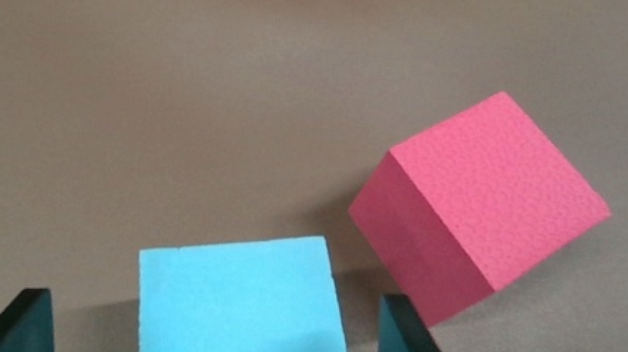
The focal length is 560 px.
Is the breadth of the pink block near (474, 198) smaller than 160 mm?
yes
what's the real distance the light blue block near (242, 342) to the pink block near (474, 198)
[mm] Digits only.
96
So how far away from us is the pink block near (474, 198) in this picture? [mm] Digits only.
197
